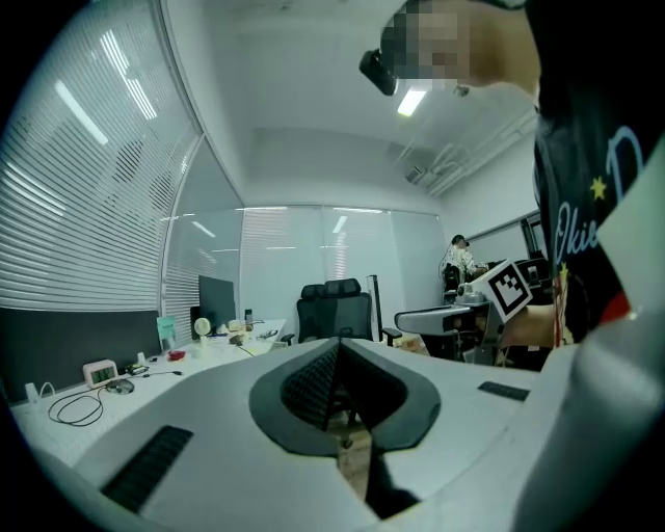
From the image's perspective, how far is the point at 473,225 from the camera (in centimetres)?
226.4

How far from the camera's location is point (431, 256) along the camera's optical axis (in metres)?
2.702

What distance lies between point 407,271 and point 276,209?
7.630 feet

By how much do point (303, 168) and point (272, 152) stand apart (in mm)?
658

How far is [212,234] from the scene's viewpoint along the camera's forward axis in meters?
1.283

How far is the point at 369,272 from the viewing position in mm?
2355

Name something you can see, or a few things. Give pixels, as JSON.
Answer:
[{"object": "mouse", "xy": [123, 387]}]

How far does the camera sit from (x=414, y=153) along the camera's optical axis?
106.43 inches

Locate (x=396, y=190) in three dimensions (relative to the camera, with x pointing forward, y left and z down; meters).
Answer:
(2.762, -1.171, -1.428)

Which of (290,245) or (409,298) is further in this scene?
(409,298)

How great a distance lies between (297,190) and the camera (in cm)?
228.0

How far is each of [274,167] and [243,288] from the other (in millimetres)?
1951

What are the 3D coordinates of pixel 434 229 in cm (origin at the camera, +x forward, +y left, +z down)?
(286.4, -202.7, -72.2)

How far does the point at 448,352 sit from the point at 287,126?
11.054ft

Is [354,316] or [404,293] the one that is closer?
[354,316]

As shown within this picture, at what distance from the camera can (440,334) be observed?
17.1 centimetres

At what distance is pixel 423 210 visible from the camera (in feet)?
9.400

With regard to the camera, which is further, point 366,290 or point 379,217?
point 379,217
